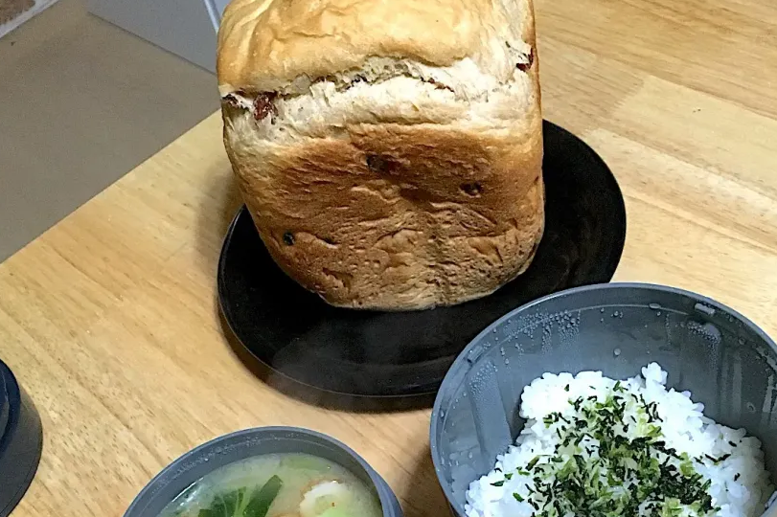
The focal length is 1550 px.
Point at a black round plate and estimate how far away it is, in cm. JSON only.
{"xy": [420, 331], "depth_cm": 60.2}
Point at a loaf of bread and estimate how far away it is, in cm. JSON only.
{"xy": [387, 114], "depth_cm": 55.5}
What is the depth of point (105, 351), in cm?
64.3
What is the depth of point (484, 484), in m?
0.533
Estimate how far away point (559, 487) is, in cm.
52.0
